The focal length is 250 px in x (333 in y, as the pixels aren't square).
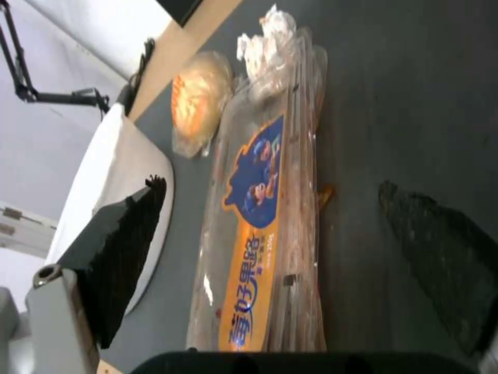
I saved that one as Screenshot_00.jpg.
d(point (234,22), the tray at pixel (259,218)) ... 295 millimeters
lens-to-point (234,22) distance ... 372 millimeters
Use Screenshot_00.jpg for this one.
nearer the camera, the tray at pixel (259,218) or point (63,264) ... point (63,264)
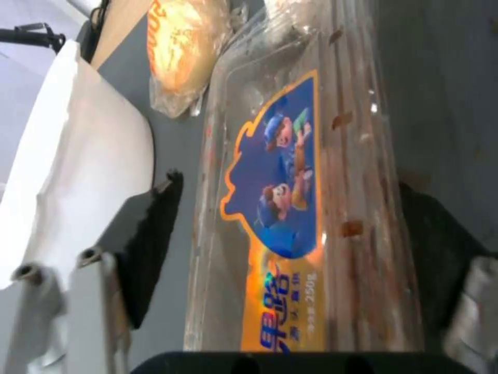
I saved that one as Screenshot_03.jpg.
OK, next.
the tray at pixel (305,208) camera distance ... 100 millimeters
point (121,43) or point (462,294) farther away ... point (121,43)
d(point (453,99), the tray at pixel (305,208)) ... 77 millimeters
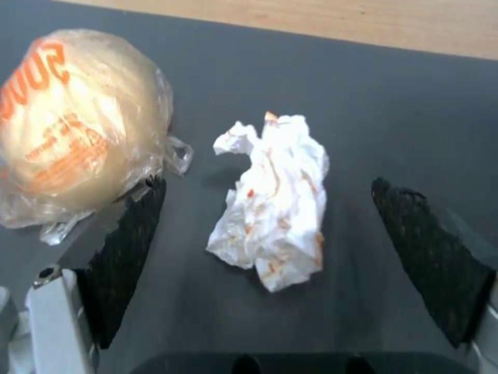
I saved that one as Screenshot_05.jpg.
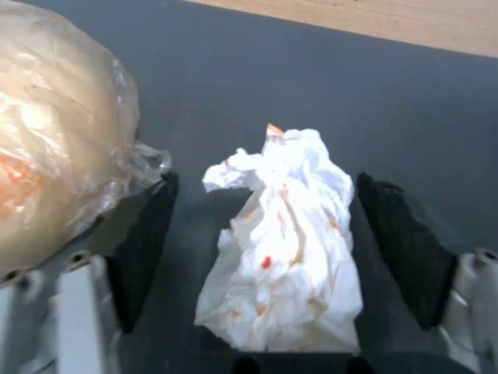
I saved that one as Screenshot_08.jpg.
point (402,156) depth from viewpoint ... 131 millimeters
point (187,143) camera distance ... 123 millimeters
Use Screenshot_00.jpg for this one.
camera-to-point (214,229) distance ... 182 millimeters
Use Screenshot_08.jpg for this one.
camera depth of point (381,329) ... 95 millimeters
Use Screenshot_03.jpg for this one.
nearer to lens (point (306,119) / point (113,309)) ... point (113,309)
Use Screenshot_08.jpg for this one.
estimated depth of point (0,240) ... 78 millimeters
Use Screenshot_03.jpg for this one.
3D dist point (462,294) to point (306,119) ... 71 millimeters
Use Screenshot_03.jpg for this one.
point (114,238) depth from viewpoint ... 81 millimeters
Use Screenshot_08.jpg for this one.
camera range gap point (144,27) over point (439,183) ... 33 millimeters
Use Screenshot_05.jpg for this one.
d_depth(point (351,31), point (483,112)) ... 56 millimeters
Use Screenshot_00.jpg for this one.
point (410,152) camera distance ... 144 millimeters
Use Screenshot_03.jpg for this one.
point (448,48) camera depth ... 116 millimeters
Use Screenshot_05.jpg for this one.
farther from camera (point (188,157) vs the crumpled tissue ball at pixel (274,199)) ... point (188,157)
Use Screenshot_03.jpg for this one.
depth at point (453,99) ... 110 millimeters
